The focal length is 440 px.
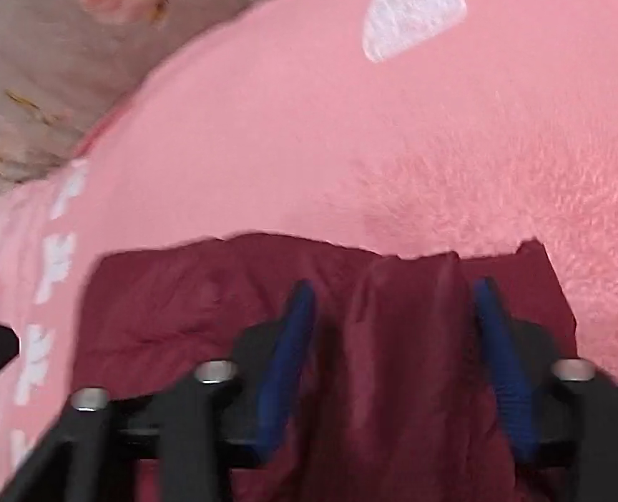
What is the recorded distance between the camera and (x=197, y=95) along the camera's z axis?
505 millimetres

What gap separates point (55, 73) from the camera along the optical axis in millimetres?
559

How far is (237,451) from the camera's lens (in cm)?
7.4

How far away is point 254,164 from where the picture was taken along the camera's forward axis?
0.39 m

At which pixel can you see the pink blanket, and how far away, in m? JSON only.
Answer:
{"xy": [609, 66], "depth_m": 0.215}

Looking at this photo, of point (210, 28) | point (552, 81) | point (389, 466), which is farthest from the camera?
point (210, 28)

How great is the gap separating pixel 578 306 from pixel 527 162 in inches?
3.71

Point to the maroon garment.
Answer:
(408, 352)

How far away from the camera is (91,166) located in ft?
2.07

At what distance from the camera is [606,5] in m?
0.23

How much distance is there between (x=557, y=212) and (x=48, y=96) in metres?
0.72

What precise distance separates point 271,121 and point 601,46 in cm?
29.2

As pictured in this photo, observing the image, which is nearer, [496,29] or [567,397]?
[567,397]

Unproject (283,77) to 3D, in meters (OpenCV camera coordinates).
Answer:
(-0.030, -0.173, 0.421)

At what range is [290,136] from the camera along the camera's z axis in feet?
1.23

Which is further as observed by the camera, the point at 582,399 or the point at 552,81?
the point at 552,81

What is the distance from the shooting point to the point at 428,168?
0.27 meters

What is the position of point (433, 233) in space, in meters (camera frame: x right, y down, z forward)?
(0.070, -0.009, 0.243)

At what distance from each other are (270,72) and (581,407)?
442 millimetres
